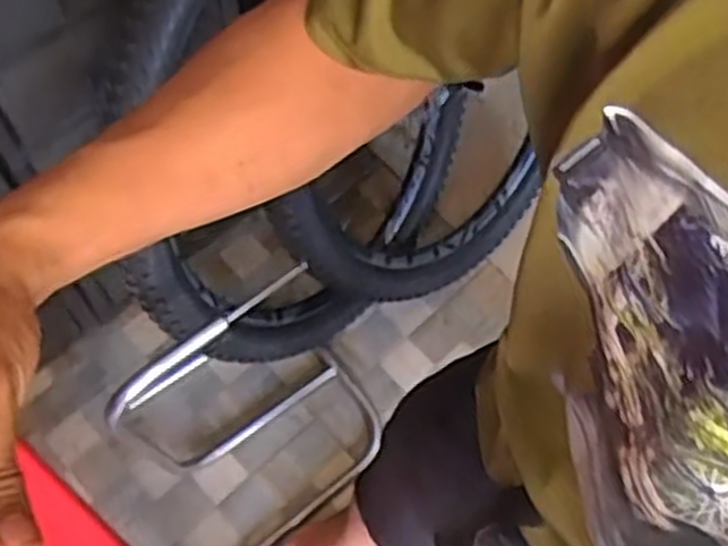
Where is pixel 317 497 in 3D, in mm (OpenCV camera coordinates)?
(-70, 340, 1368)

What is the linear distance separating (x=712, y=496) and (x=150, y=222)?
0.873ft

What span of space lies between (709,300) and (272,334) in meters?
1.07

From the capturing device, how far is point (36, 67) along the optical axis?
1.03 m

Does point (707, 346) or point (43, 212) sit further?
point (43, 212)

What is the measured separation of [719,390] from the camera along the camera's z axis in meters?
0.29

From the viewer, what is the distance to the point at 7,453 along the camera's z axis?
325 mm

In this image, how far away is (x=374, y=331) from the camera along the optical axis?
1.49 m

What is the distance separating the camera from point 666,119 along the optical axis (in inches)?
10.06

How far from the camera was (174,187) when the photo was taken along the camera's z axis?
0.42 meters

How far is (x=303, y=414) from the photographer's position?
1.43 metres

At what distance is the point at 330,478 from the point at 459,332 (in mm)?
333

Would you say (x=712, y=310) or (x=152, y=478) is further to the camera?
(x=152, y=478)

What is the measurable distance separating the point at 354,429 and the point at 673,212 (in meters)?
1.19

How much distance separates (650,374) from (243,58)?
0.755 feet

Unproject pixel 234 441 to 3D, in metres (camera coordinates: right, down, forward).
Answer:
(-0.198, 0.258, 1.391)

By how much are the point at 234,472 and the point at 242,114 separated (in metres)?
1.06

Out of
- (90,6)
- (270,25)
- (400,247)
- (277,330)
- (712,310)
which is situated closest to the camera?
(712,310)

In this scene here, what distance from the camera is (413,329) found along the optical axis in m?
1.51

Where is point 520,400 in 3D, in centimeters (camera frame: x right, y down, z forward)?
(9.0, 7.3, 51.5)

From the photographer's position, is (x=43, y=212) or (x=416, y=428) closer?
(x=43, y=212)

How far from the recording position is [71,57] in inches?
41.42

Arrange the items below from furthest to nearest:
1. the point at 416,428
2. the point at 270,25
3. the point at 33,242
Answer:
the point at 416,428 → the point at 270,25 → the point at 33,242
